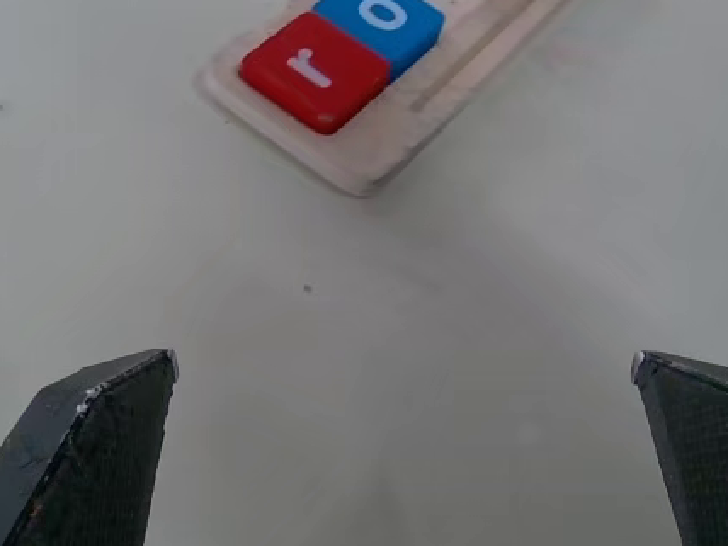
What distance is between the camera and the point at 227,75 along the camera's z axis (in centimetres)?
19.3

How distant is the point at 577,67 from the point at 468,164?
2.39 inches

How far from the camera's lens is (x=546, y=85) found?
0.216 metres

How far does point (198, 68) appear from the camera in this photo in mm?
192

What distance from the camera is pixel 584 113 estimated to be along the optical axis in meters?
0.213

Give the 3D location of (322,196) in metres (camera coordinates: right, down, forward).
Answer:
(-0.011, -0.020, 0.179)

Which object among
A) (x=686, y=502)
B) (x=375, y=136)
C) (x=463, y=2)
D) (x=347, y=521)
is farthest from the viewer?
(x=463, y=2)

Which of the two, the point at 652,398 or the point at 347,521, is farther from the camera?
the point at 347,521

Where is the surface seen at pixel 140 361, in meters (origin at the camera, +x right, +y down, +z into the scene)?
(-0.031, 0.012, 0.090)

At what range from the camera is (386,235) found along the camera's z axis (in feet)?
0.578

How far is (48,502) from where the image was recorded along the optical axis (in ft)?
0.197

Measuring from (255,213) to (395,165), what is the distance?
0.138 ft

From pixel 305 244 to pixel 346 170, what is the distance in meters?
0.027

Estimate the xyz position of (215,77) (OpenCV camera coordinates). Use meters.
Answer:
(-0.042, -0.055, 0.192)

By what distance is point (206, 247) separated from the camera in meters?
0.164

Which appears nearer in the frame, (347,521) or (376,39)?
(347,521)

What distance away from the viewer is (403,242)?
6.92 inches

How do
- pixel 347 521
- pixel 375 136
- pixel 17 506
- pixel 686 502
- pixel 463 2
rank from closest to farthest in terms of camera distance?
pixel 17 506 < pixel 686 502 < pixel 347 521 < pixel 375 136 < pixel 463 2

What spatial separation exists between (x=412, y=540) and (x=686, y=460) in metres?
0.065

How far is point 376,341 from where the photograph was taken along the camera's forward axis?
0.159m

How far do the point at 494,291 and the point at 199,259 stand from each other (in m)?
0.074

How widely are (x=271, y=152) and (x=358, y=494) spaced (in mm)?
94

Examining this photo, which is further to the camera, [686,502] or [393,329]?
[393,329]
